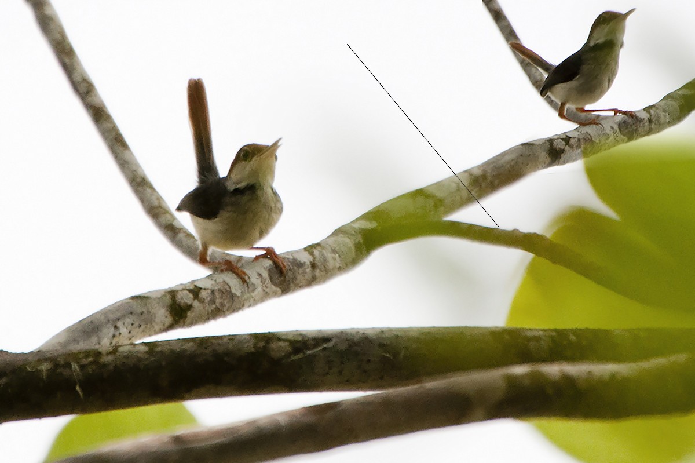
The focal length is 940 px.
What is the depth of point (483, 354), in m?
0.192
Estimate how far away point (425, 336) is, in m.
0.192
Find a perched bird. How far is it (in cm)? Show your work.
Pixel: (230, 194)
Edge pixels: (201, 80), (247, 280)
Apparent size = √((247 − 201)² + (280 − 80)²) = 205 px
Real size ≈ 9.8 cm
Depth = focal length × real size / apparent size = 940 × 9.8 / 205 = 44.9 cm
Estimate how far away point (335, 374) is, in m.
0.198
